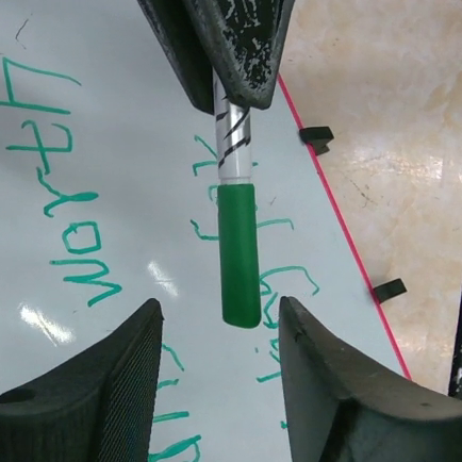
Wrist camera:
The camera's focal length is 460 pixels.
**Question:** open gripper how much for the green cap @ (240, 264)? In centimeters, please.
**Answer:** 1.1cm

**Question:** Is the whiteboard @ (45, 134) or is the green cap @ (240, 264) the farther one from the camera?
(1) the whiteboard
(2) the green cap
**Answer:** 1

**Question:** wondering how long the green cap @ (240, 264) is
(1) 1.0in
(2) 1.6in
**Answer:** 2

